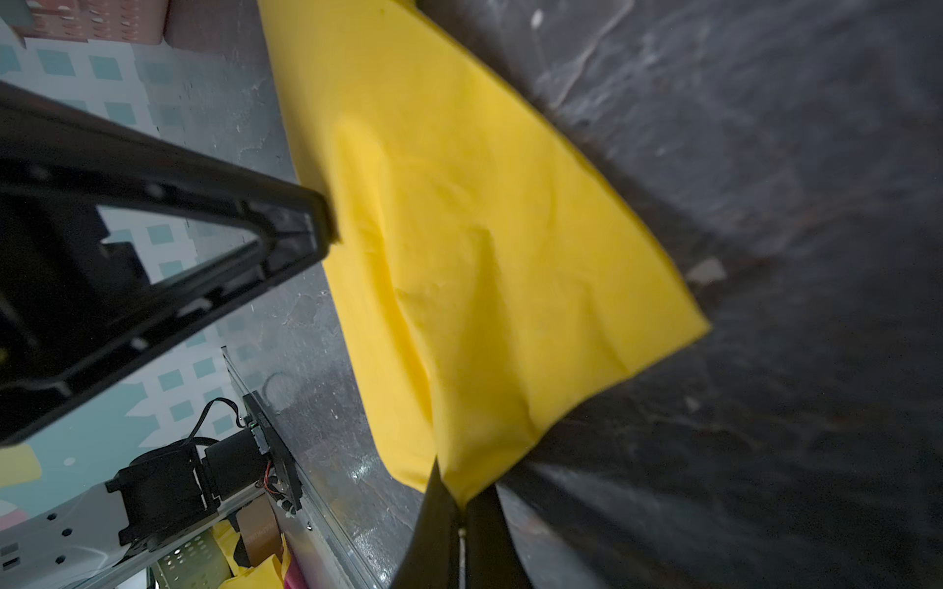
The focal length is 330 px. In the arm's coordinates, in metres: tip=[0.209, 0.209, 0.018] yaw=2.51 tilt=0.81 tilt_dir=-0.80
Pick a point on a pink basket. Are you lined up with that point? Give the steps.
Pink basket: at (129, 21)
Spot straight below the gripper: (479, 452)
Gap right in the image ≈ -0.325 m
Gap up in the image ≈ 0.168 m
Image right, in the arm's axes = (cos(yaw), sin(yaw)) = (cos(2.51), sin(2.51)) = (-0.807, 0.590)
Image up, in the arm's axes = (-sin(yaw), cos(yaw)) = (-0.590, -0.807)
Move = gap right × image right + gap up × image up = -0.325 × (-0.807, 0.590) + 0.168 × (-0.590, -0.807) = (0.163, -0.327) m
New position = tip + move = (0.209, 0.209) + (0.163, -0.327) = (0.372, -0.118) m
Length of the move = √(0.163² + (-0.327)²) = 0.365 m
Lined up (within 0.02 m)? 0.365 ≥ 0.02, so no
